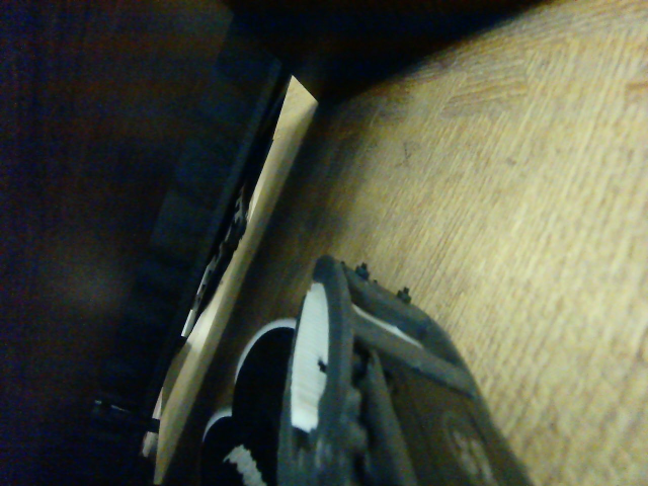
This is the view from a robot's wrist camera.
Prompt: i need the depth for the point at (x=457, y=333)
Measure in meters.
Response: 0.069

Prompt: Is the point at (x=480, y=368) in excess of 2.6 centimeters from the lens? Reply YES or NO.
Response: YES

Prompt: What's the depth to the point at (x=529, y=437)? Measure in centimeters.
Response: 5.2

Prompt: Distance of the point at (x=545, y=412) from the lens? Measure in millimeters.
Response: 50

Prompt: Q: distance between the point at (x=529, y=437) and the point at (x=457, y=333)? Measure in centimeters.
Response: 2.1

